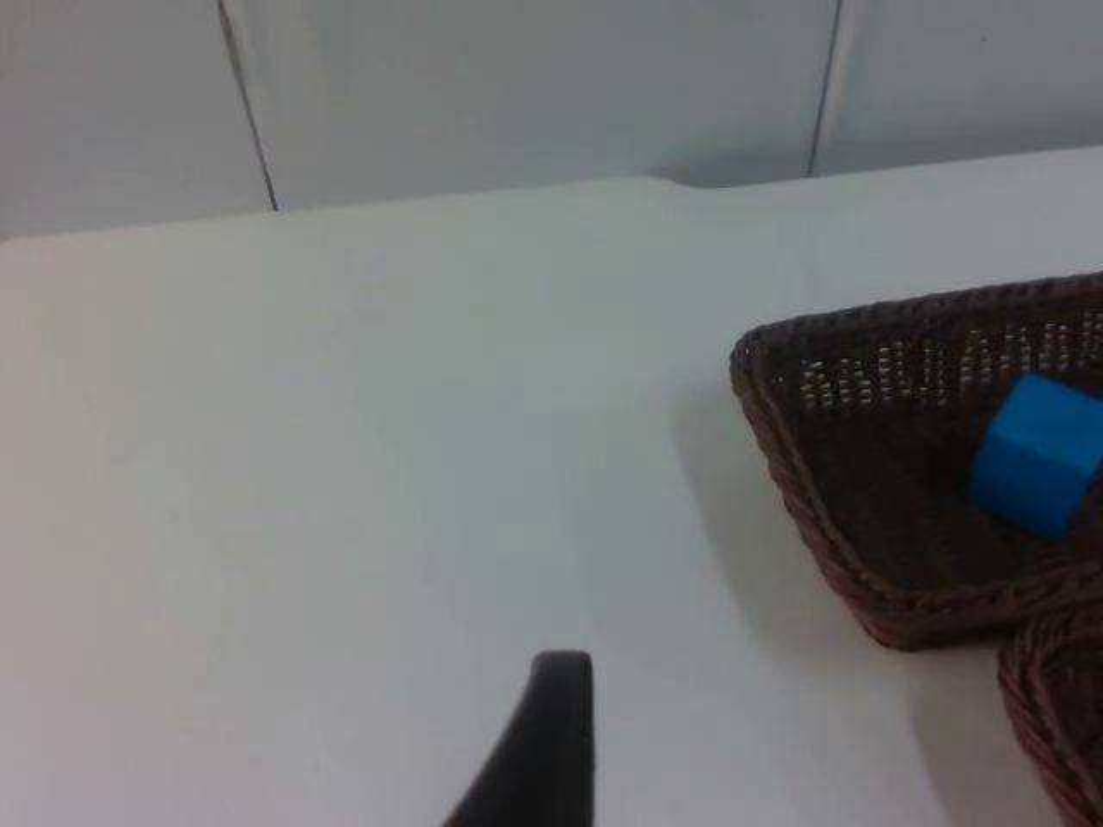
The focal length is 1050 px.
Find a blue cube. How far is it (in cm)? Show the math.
Pixel: (1040, 455)
Edge pixels: (1009, 521), (1071, 389)
Size in the image = sqrt((1071 - 1009)^2 + (521 - 389)^2) = 146 px
Real size ≈ 7.0 cm
Depth = focal length * real size / size in the image = 1050 * 7.0 / 146 = 50.3 cm
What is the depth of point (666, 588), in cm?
52.1
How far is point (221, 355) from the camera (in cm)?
65.1
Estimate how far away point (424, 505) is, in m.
0.56
